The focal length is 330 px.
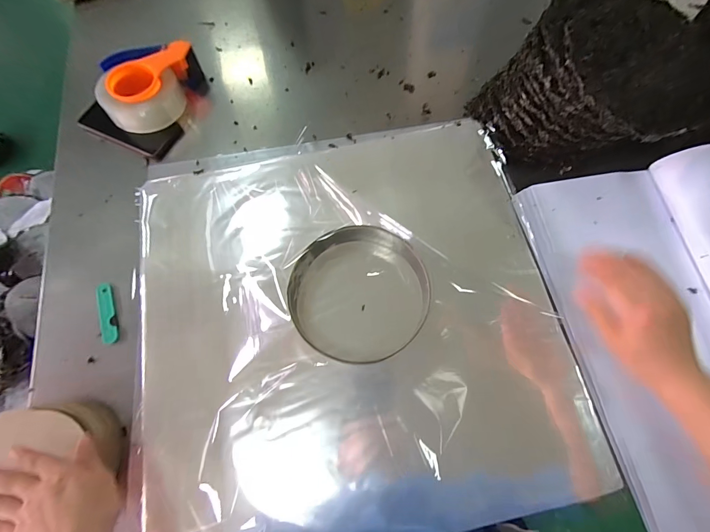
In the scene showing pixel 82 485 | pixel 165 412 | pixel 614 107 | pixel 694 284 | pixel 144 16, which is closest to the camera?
pixel 82 485

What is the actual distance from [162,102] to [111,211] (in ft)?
0.707

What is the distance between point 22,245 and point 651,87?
127.9 cm

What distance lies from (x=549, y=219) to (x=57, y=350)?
2.426ft

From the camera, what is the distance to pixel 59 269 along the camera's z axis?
512mm

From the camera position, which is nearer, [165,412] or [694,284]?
[165,412]

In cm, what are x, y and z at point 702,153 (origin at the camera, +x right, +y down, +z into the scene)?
(49.7, -16.2, 47.8)

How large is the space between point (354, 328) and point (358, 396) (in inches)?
3.40

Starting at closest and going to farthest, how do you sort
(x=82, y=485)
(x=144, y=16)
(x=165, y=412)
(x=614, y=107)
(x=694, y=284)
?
1. (x=82, y=485)
2. (x=614, y=107)
3. (x=165, y=412)
4. (x=694, y=284)
5. (x=144, y=16)

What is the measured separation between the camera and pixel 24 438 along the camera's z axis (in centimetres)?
37.0

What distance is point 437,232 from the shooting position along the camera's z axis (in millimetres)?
500

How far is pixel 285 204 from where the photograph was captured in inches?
20.43

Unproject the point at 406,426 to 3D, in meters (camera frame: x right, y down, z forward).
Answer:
(0.064, 0.202, 0.421)

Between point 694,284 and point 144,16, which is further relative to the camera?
point 144,16

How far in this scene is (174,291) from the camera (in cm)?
47.8

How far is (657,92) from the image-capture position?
39.7 cm

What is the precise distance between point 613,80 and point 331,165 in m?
0.377

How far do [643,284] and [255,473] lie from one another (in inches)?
18.67

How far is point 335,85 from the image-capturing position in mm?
617

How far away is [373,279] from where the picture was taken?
47.4 cm

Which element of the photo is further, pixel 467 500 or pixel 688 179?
pixel 688 179

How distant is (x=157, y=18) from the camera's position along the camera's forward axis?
2.211ft

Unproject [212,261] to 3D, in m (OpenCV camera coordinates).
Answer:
(-0.214, -0.006, 0.502)
